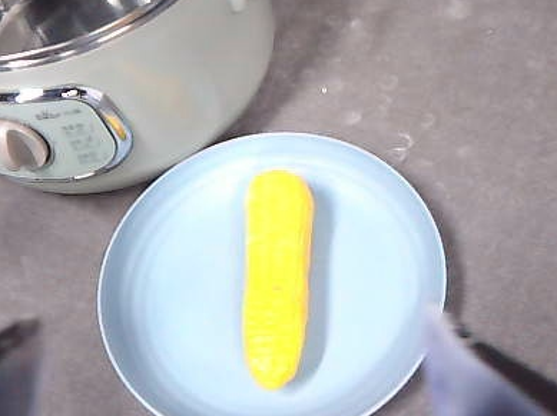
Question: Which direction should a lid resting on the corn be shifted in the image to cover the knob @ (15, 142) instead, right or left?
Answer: Left

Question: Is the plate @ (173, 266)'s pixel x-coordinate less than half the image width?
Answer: Yes

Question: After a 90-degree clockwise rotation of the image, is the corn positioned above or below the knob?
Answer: Below

